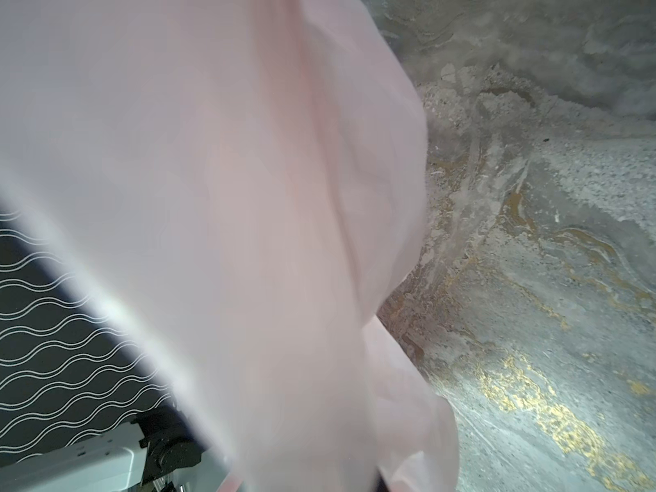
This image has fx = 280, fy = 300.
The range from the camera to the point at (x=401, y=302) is 10.6 in.
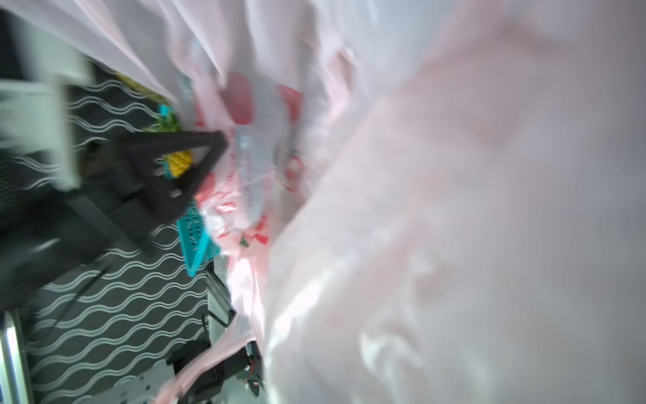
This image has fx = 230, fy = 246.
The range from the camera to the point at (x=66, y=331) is 20.2 in.
